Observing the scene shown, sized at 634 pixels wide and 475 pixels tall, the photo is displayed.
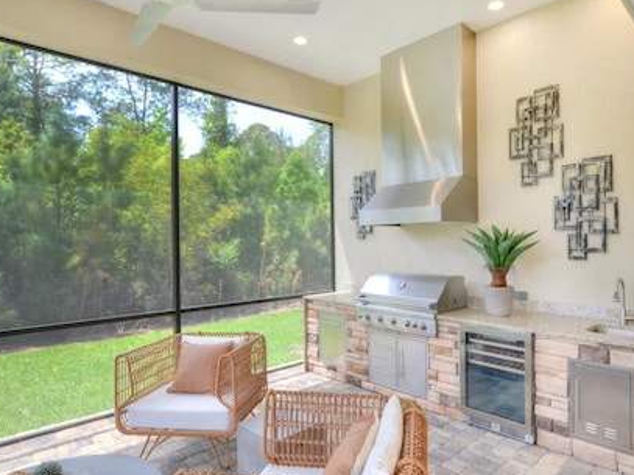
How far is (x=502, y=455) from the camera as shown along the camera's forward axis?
2.35 meters

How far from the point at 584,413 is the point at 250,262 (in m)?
3.04

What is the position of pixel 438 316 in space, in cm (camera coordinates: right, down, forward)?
(94, 61, 299)

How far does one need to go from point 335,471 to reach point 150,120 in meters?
3.20

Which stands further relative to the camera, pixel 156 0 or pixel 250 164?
pixel 250 164

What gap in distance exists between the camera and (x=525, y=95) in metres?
3.15

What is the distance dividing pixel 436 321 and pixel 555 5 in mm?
2535

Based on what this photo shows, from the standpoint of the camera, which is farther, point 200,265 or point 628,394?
point 200,265

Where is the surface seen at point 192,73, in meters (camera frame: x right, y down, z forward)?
(-1.03, -1.37, 3.61)

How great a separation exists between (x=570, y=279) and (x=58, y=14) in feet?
13.3

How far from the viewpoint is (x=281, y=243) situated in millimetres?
4341

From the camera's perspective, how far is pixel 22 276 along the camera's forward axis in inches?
116

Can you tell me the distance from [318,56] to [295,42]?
0.35m

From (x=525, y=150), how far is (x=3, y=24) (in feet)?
12.0

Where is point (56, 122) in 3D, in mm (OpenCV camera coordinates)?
(-1814, -800, 3082)

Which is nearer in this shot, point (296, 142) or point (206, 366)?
point (206, 366)

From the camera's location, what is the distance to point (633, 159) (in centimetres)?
258

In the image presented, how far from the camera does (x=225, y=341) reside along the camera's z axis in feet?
8.78

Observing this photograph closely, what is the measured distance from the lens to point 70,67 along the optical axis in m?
3.20

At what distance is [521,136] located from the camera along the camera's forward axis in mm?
3143

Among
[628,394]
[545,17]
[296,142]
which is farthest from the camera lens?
[296,142]

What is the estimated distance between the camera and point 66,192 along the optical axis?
10.2 ft

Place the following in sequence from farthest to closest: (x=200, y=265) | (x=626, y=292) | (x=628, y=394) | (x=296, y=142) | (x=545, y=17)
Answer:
(x=296, y=142) → (x=200, y=265) → (x=545, y=17) → (x=626, y=292) → (x=628, y=394)
